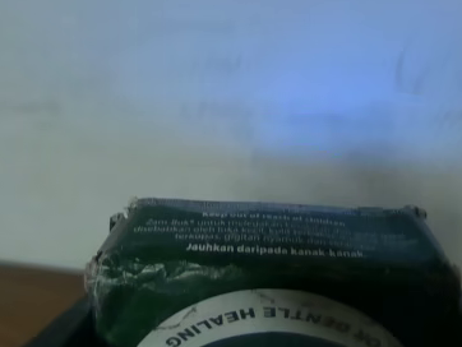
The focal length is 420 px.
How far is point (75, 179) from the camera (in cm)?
24.3
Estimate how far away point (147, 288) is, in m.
0.07
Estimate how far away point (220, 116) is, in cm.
19.0
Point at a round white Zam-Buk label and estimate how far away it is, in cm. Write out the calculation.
Pixel: (239, 317)
Endpoints: (144, 338), (396, 338)
Span in pixels = 396 - 144 = 252 px
Physical span ≈ 4.2 cm
Depth = focal length · physical span / span in pixels = 420 · 4.2 / 252 = 7.0 cm
